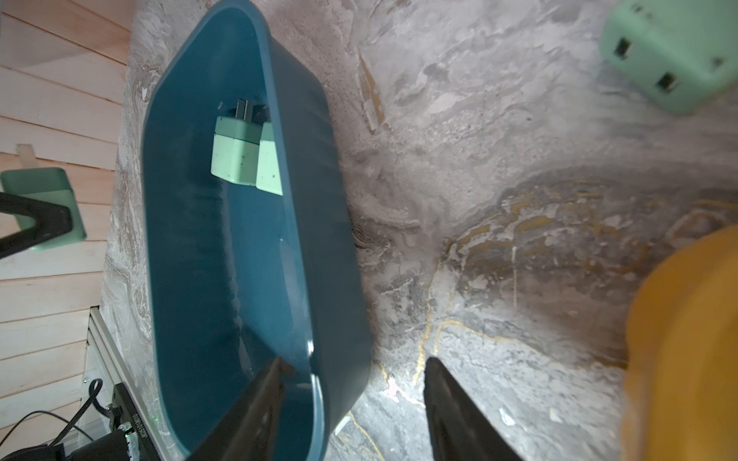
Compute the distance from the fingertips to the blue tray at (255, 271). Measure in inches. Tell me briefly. The fingertips are 6.2 inches from the blue tray at (255, 271).
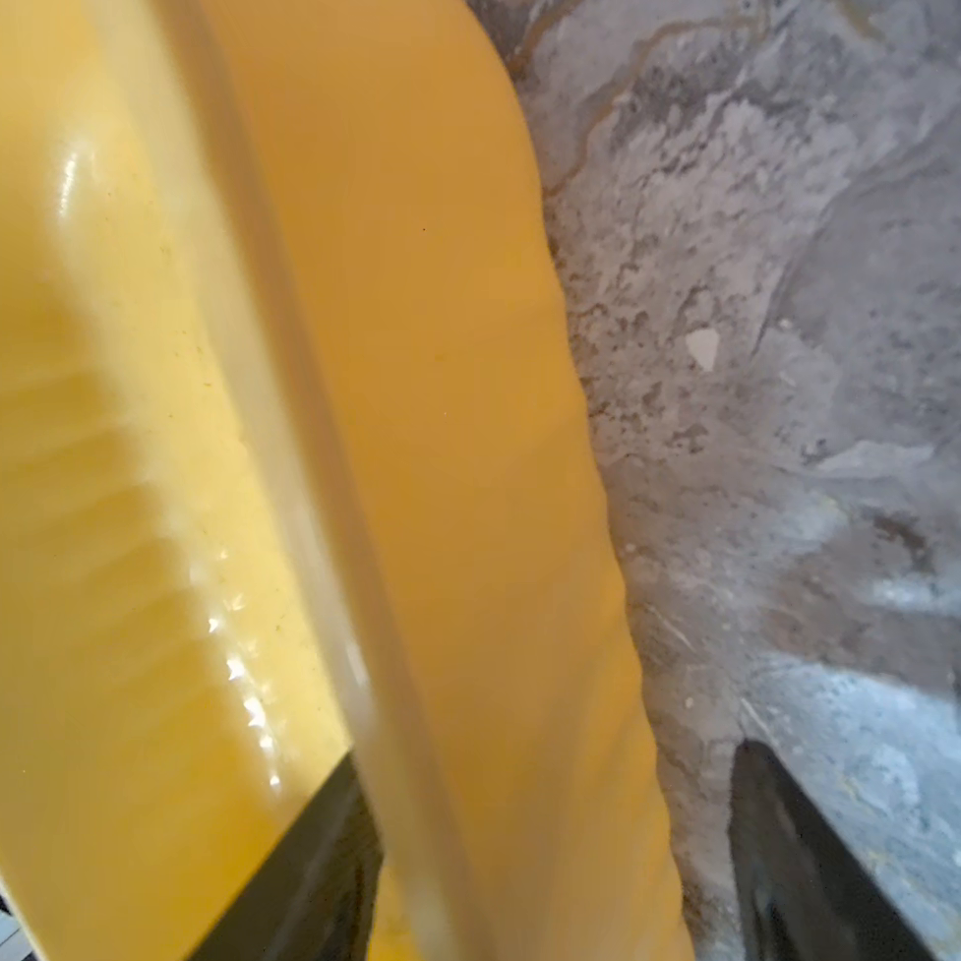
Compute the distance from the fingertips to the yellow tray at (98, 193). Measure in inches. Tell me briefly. The fingertips are 5.9 inches from the yellow tray at (98, 193).
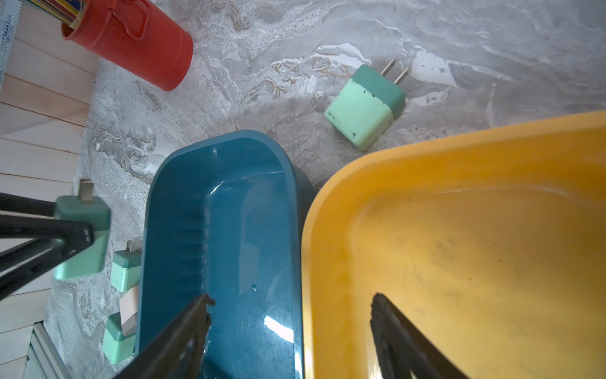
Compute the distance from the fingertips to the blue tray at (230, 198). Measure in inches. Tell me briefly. The fingertips are 6.7 inches from the blue tray at (230, 198).
